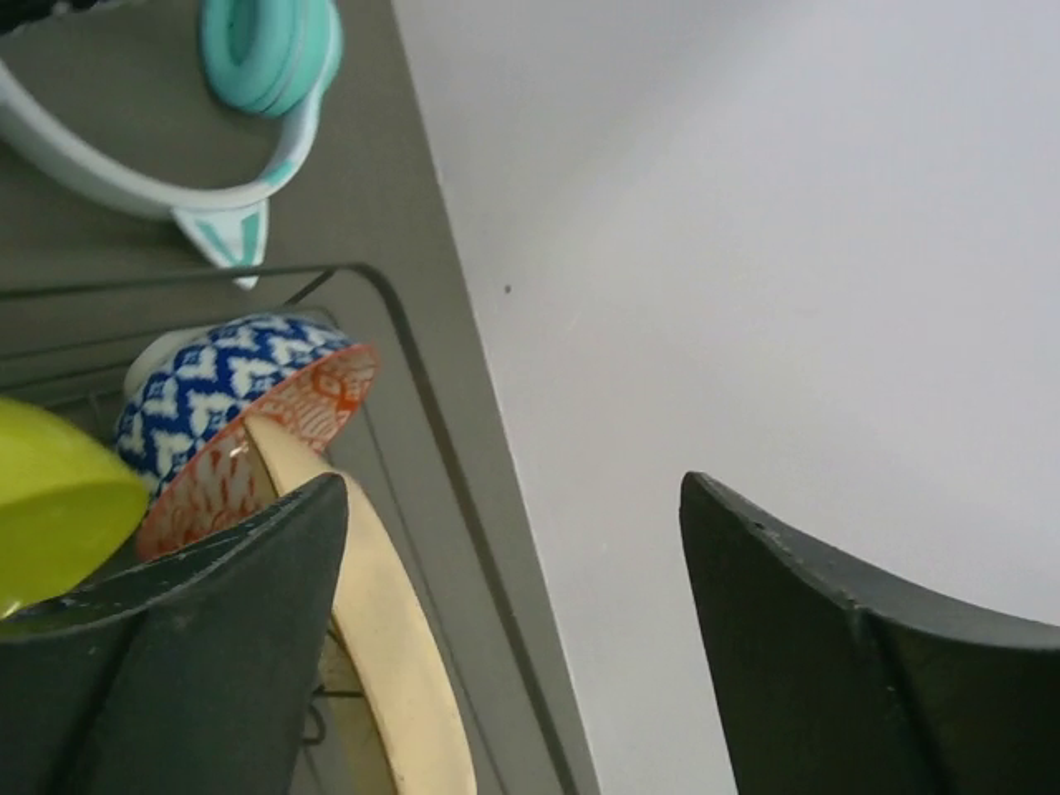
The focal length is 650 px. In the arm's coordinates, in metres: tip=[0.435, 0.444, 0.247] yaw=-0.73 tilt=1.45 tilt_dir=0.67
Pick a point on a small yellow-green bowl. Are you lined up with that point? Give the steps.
Small yellow-green bowl: at (72, 501)
Where the gripper would land if lowered vertically: (50, 593)
Error right in the picture: about -0.042 m (as if seen from straight overhead; perspective puts the point's pixel right of the landing spot)
Error up in the picture: about 0.007 m
Picture right, in the arm's axes = (cos(yaw), sin(yaw)) = (cos(-0.73), sin(-0.73)) = (0.745, -0.667)
Picture up, in the arm's axes = (-sin(yaw), cos(yaw)) = (0.667, 0.745)
Move = error right * picture right + error up * picture up = -0.042 * (0.745, -0.667) + 0.007 * (0.667, 0.745) = (-0.027, 0.033) m
New position = tip + move = (0.435, 0.444) + (-0.027, 0.033) = (0.408, 0.477) m
Length of the move = sqrt((-0.027)^2 + 0.033^2) = 0.043 m
Lined up (within 0.02 m)? 0.043 >= 0.02, so no
